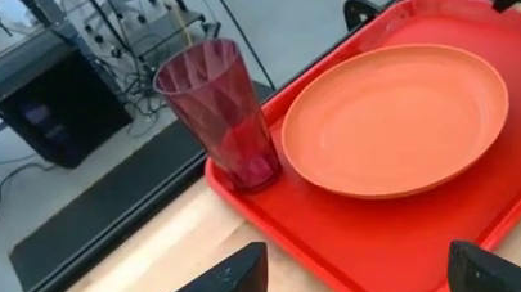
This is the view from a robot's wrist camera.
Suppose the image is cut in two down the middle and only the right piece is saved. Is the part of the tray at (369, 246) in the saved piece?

yes

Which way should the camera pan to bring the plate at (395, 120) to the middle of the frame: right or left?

right

